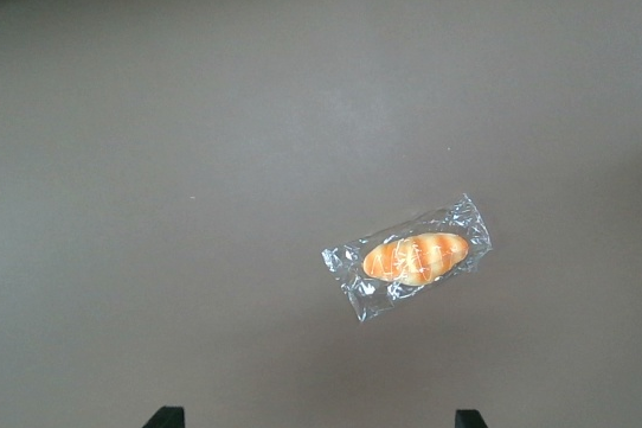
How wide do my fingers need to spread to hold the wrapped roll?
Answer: 6.4 centimeters
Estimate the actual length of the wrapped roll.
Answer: 13.7 centimeters
